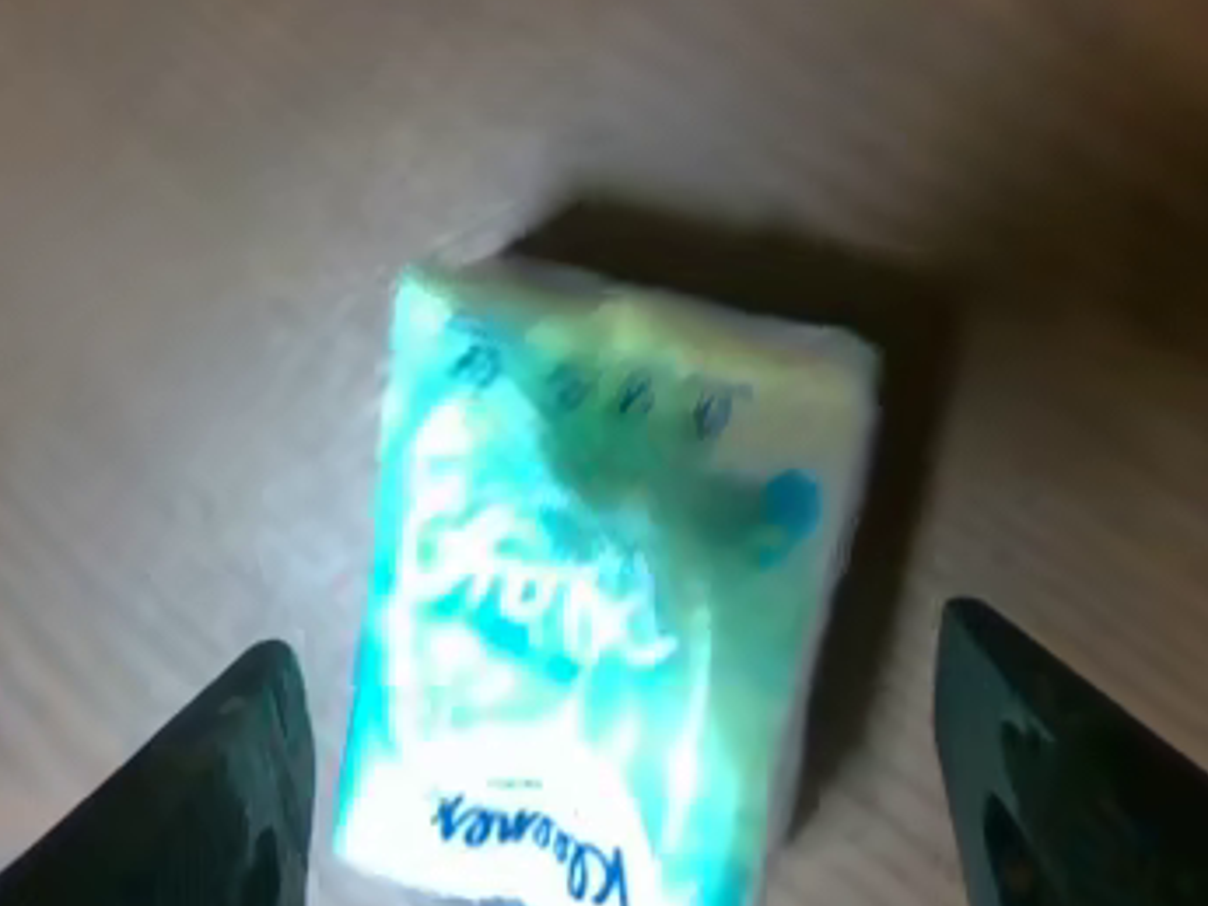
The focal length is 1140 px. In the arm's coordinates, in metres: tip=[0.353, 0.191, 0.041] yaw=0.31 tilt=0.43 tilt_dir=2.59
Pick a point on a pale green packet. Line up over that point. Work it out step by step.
Pale green packet: at (625, 428)
Spot straight below the gripper: (644, 632)
Error right in the image ≈ -0.003 m
Error up in the image ≈ 0.021 m
Image right, in the arm's axes = (cos(yaw), sin(yaw)) = (cos(0.31), sin(0.31)) = (0.952, 0.305)
Image up, in the arm's axes = (-sin(yaw), cos(yaw)) = (-0.305, 0.952)
Move = error right × image right + error up × image up = -0.003 × (0.952, 0.305) + 0.021 × (-0.305, 0.952) = (-0.009, 0.019) m
Goal = tip + move = (0.353, 0.191) + (-0.009, 0.019) = (0.344, 0.210) m
Length of the move = √((-0.009)² + 0.019²) = 0.021 m
Already lined up (within 0.02 m)? 0.021 ≥ 0.02, so no
